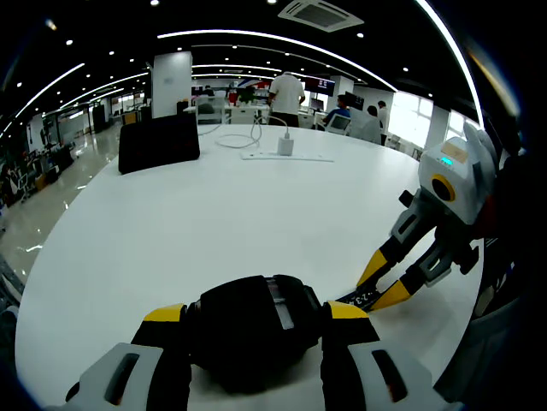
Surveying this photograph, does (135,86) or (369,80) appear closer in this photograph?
(135,86)

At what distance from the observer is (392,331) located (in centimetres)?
12.9

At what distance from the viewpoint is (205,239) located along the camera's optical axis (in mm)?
219

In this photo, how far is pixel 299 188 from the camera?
348mm

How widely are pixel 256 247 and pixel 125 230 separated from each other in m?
0.194

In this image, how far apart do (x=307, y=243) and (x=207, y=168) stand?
0.278 meters

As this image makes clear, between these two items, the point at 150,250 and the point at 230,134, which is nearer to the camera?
the point at 150,250

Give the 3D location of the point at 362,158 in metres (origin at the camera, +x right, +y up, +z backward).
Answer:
(0.396, 0.229, -0.631)

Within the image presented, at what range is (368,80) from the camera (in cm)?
389.8

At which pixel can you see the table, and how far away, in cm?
(214, 214), 25.9 cm

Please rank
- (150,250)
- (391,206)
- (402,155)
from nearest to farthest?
(150,250)
(391,206)
(402,155)

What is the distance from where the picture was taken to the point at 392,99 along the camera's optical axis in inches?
148.81

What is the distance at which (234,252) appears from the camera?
8.17 inches

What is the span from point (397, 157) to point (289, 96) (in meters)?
1.848

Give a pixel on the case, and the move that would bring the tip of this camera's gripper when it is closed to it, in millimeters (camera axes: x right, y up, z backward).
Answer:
(244, 351), offset (-13, -2, 51)

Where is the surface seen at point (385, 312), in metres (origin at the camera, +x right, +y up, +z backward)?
(0.135, -0.108, -0.150)

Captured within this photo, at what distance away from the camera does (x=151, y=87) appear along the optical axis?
9.877 feet

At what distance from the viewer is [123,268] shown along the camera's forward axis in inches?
6.35

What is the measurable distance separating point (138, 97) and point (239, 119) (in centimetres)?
357.8
